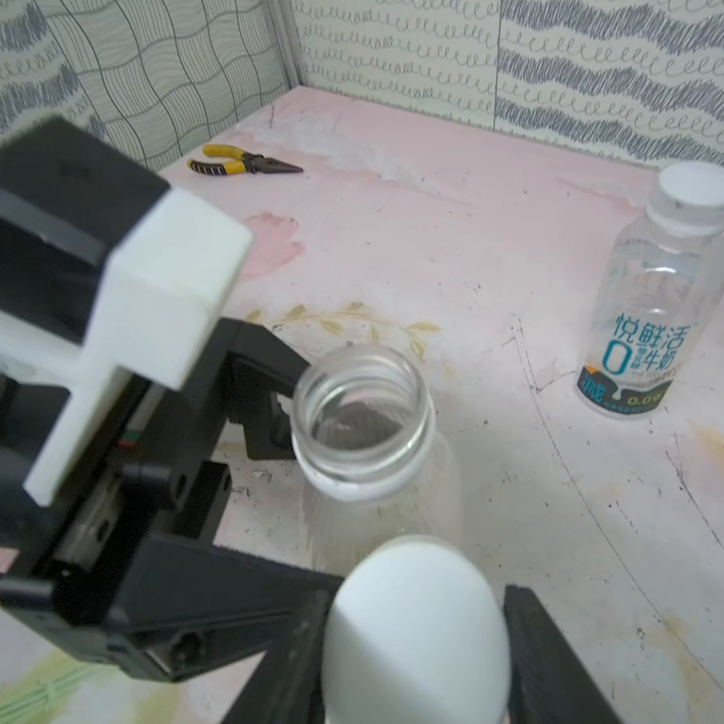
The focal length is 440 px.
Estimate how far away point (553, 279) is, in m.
0.429
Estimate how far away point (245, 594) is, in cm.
12.1
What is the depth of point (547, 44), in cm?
53.9
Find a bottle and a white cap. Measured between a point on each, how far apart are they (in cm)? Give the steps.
Bottle: pixel (664, 281), depth: about 24.4 cm
White cap: pixel (694, 196), depth: about 21.9 cm
Gap across the image: about 3.5 cm
Depth gap = 24.4 - 21.9 = 2.5 cm
Total distance = sqrt(gap across the image^2 + depth gap^2) = sqrt(3.5^2 + 2.5^2) = 4.3 cm
